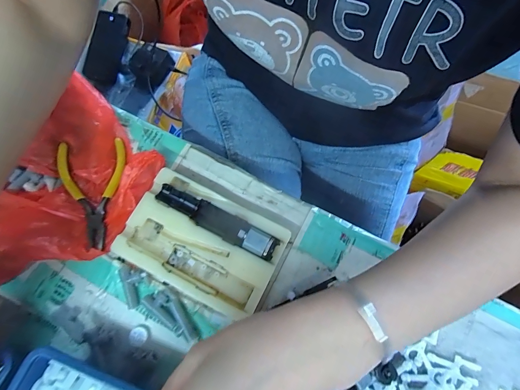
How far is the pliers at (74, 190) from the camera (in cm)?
28.9
